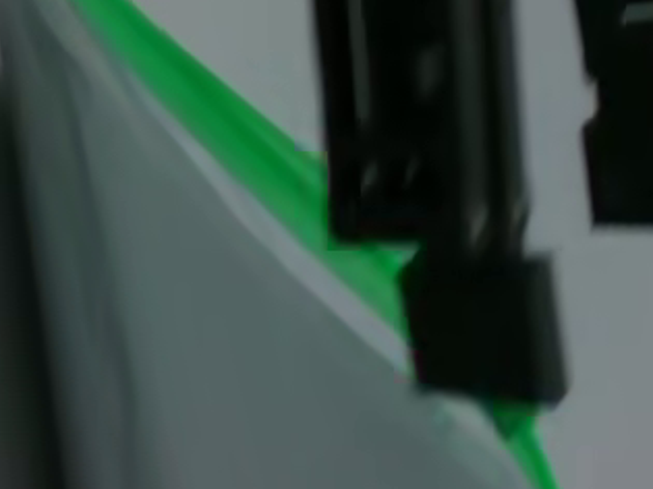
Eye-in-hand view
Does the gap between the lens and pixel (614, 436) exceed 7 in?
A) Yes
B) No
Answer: A
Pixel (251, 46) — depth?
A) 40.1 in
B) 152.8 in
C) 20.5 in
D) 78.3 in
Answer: C
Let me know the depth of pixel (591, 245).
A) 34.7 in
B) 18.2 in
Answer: B
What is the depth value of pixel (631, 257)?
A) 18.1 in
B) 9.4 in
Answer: A
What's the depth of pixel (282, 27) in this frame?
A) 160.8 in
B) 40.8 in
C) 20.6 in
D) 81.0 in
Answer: C
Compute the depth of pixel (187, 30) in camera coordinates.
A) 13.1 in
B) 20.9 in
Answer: B
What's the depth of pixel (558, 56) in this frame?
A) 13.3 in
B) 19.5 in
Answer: B
